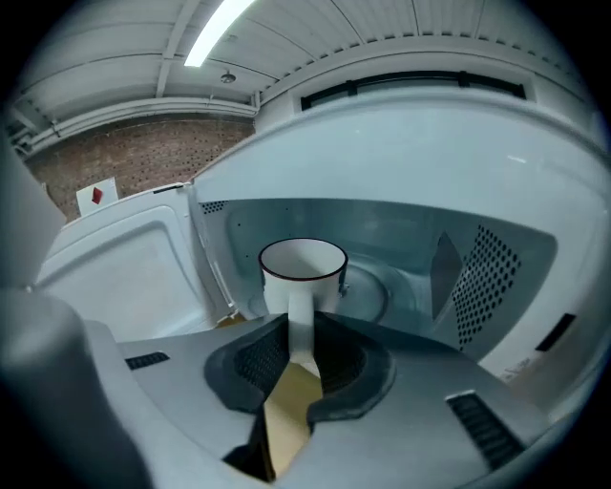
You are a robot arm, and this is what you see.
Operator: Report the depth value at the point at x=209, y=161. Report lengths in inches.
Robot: ~87.7 in
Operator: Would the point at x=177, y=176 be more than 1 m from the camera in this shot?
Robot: yes
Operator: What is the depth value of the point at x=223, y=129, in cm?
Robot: ~220.7 cm
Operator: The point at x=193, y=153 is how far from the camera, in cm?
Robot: ~195.2 cm
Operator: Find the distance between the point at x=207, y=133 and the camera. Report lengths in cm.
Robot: ~201.2 cm
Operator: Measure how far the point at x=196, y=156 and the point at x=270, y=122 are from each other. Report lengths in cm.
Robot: ~158.1 cm
